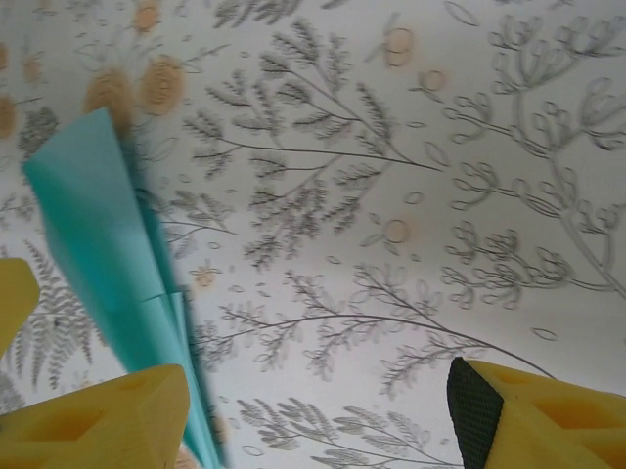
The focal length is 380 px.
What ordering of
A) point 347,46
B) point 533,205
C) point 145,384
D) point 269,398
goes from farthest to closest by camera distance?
point 269,398
point 347,46
point 533,205
point 145,384

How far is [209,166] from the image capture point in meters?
0.179

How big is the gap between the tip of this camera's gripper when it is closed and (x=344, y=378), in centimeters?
6.6

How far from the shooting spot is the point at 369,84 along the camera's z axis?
14.4 centimetres

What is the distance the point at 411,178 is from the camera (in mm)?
139

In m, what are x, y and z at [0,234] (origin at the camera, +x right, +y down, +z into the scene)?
(-0.220, 0.000, 0.263)

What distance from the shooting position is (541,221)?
0.399 feet

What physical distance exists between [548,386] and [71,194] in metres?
0.217

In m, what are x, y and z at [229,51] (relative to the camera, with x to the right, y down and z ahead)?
(-0.039, -0.083, 0.171)

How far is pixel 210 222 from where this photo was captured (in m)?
0.181

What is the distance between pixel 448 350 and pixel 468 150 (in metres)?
0.071

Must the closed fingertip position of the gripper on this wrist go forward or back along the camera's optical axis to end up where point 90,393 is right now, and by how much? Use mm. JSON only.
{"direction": "back", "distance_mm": 20}

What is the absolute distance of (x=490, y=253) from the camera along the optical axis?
0.423ft

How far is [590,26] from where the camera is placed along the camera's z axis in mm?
113

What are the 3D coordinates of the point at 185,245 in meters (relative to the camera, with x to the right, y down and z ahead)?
(-0.065, 0.006, 0.189)

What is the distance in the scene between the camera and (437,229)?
136 millimetres

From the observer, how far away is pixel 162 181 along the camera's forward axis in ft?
0.633

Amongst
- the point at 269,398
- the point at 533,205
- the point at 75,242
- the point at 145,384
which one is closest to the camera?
the point at 145,384

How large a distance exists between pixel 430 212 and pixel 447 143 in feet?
0.081

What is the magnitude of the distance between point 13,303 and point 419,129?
0.469 ft

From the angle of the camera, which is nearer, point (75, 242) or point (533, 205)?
point (533, 205)

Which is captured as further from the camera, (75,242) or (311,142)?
(75,242)

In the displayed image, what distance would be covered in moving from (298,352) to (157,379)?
0.295 ft

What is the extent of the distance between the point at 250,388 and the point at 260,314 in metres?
0.036

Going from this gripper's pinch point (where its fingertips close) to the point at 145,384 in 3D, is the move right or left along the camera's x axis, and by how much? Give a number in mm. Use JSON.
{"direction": "left", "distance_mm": 36}

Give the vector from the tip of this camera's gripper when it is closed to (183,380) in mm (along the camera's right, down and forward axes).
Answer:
(-33, 0, -2)
